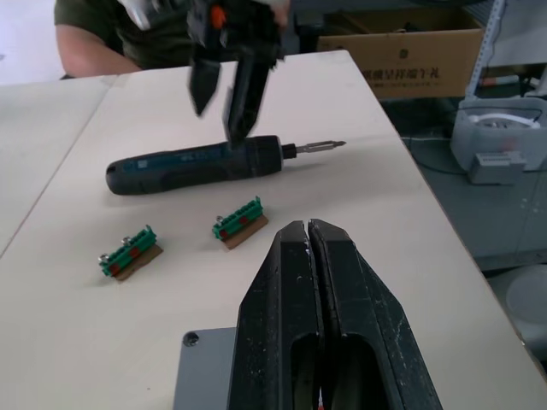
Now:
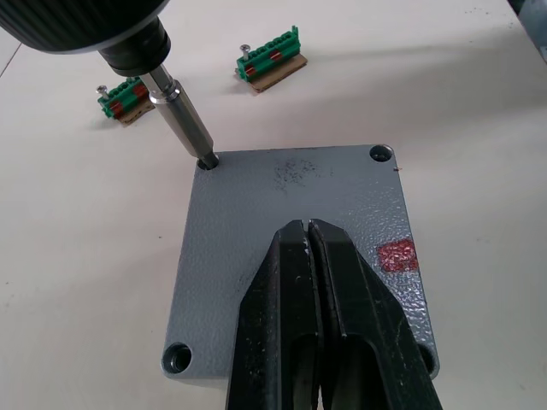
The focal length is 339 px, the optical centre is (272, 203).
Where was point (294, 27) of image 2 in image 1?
[257, 197]
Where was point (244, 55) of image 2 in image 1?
[218, 222]
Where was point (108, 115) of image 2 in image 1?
[106, 274]
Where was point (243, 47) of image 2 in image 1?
[217, 218]
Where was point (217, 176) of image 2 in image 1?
[197, 353]
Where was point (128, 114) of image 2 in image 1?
[123, 272]
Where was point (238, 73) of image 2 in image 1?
[214, 234]
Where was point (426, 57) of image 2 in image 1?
[359, 214]
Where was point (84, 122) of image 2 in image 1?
[85, 279]
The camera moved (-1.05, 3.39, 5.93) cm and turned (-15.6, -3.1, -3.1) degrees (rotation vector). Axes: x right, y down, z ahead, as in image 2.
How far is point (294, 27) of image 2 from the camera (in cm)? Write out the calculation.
Same point in image 1: (257, 197)
Lens distortion: small
Corrected for the turn = (257, 197) rotated by (15.6, 3.1, 3.1) degrees = (278, 102)
Disparity in y = 102 - 27 = 75 px
Pixels from centre = 102 - 203 = -101 px
Depth = (focal length × move down - pixels from centre × move ahead) / disparity = (339 × 3.39 - (-101) × 5.93) / 75 = (1149.21 - (-598.93)) / 75 = 1748.14 / 75 = 23.3 cm
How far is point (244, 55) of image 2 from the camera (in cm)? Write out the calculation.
Same point in image 1: (218, 222)
Lens distortion: small
Corrected for the turn = (218, 222) rotated by (15.6, 3.1, 3.1) degrees = (237, 126)
Disparity in y = 126 - 55 = 71 px
Pixels from centre = 126 - 203 = -77 px
Depth = (focal length × move down - pixels from centre × move ahead) / disparity = (339 × 3.39 - (-77) × 5.93) / 71 = (1149.21 - (-456.61)) / 71 = 1605.82 / 71 = 22.6 cm
